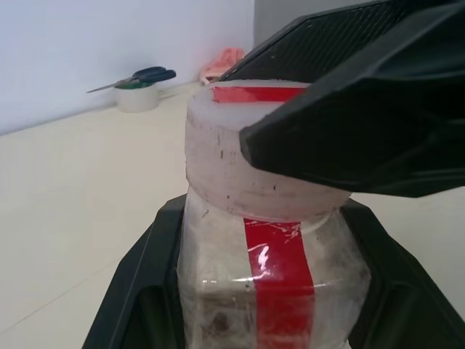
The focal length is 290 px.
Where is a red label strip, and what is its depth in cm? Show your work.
Pixel: (281, 275)
Edge pixels: (255, 286), (311, 280)
Size in pixels = √((311 − 255)² + (286 − 280)²) = 56 px
Actual size ≈ 1.1 cm
Distance from the camera = focal length × actual size ÷ size in pixels = 290 × 1.1 ÷ 56 = 5.7 cm
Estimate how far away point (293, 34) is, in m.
0.076
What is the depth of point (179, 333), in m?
0.063
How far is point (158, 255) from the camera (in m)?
0.063
